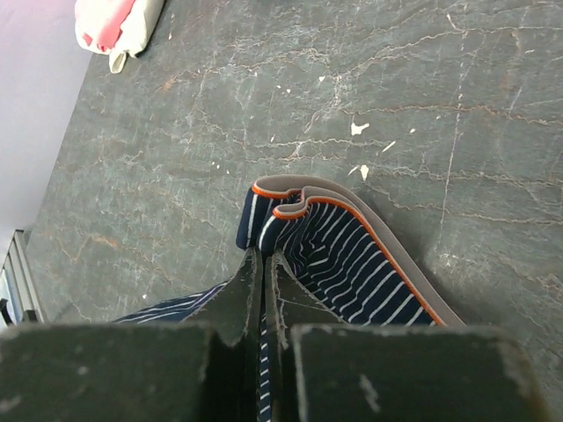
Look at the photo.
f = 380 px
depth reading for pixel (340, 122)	8.4 inches.
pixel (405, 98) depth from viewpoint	7.5 inches.
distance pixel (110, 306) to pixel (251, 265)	11.6 inches.
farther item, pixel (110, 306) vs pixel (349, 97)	Pixel (110, 306).
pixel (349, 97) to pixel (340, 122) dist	0.6 inches.
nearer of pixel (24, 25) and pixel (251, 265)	Pixel (251, 265).
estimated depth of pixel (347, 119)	8.3 inches.
